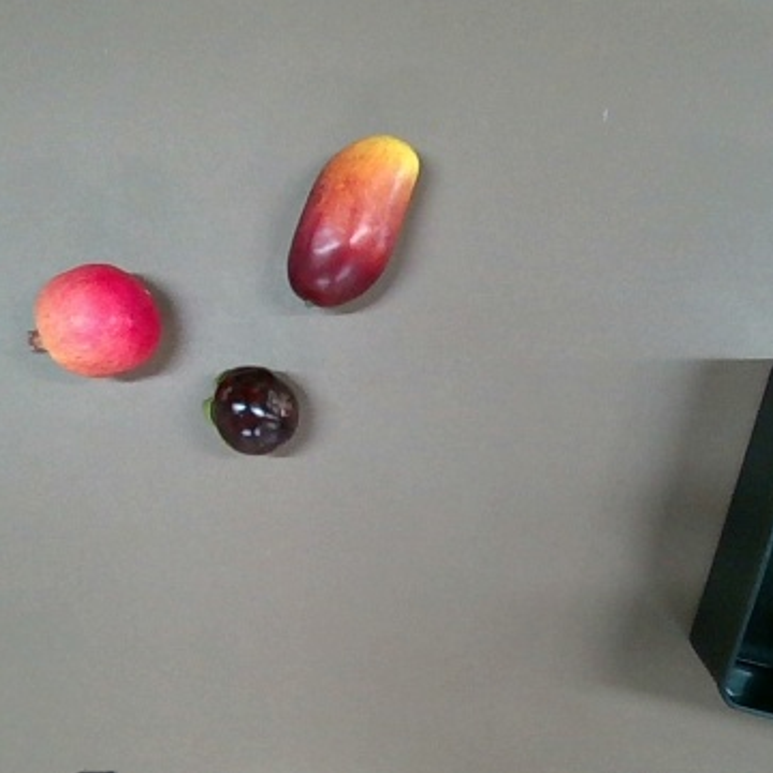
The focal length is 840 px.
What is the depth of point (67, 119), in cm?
58.3
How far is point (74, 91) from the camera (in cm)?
58.0
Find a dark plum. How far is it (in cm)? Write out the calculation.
Position in the image: (254, 409)
Opposite edges: (220, 376), (285, 441)
Size in pixels = √((285 − 220)² + (441 − 376)²) = 92 px
Real size ≈ 6.2 cm
Depth = focal length × real size ÷ size in pixels = 840 × 6.2 ÷ 92 = 56.6 cm
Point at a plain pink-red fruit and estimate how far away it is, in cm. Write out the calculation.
Position in the image: (97, 323)
Opposite edges: (35, 321), (159, 321)
Size in pixels = 159 − 35 = 124 px
Real size ≈ 7.9 cm
Depth = focal length × real size ÷ size in pixels = 840 × 7.9 ÷ 124 = 53.5 cm
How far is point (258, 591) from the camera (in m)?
0.62
